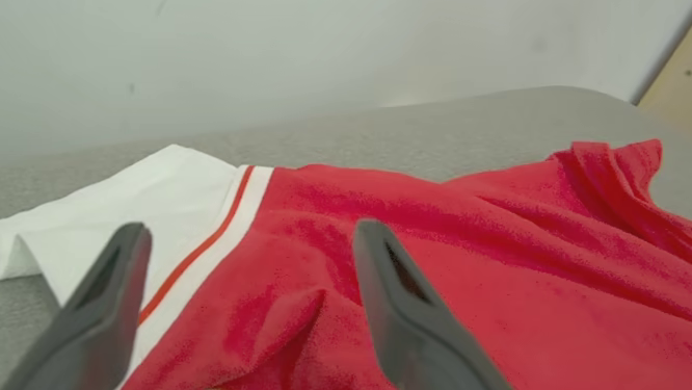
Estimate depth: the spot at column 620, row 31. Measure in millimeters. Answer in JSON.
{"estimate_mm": 972}
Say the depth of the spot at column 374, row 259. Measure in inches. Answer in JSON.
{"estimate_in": 3.7}
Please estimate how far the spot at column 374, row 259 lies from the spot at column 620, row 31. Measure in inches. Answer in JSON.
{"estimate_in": 40.8}
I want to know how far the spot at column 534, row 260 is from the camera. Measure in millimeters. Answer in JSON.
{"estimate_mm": 330}
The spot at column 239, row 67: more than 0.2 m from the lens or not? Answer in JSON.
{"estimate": true}
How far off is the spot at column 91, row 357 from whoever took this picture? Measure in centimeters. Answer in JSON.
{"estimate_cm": 7.1}
